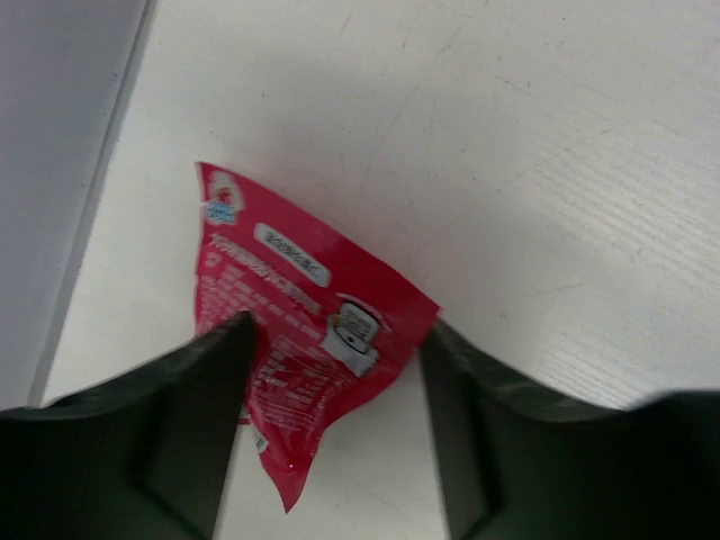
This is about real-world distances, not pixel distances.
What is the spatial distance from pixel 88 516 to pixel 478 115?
13.5 centimetres

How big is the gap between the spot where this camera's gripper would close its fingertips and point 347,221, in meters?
0.04

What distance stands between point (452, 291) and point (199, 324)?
3.39 inches

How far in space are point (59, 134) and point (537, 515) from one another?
0.22m

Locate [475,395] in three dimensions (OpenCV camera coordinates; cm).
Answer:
(2.3, 2.2, 8.0)

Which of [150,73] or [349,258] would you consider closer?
[349,258]

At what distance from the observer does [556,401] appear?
76 millimetres

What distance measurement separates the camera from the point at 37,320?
0.729 feet

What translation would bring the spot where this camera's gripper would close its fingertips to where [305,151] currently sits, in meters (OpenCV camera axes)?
(-0.011, -0.060, 0.005)

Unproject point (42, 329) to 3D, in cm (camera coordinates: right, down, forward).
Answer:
(-15.8, 2.8, 22.3)

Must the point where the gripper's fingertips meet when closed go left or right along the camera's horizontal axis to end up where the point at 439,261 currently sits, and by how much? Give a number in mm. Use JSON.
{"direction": "right", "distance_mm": 34}

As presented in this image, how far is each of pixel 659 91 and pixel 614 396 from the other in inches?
3.55

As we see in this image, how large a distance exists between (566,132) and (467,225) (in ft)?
0.13

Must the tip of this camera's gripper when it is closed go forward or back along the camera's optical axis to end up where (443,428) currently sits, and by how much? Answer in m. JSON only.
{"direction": "back", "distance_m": 0.044}

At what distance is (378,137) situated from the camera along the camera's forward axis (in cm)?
14.6

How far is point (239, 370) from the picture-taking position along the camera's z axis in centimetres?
12.6

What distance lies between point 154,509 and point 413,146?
119 mm

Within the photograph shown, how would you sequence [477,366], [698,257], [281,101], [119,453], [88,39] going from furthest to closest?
[88,39], [281,101], [698,257], [477,366], [119,453]

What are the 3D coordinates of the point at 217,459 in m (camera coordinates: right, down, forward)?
(-0.033, 0.045, 0.108)

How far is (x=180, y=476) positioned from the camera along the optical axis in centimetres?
8.5

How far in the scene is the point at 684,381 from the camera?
0.428 feet

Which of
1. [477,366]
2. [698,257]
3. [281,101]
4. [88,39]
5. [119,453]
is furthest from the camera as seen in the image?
[88,39]

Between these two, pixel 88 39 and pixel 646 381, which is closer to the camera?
pixel 646 381

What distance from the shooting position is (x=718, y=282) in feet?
0.41

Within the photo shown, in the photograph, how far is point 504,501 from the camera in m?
0.07

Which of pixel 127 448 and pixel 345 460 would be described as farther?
pixel 345 460

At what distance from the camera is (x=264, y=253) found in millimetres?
136
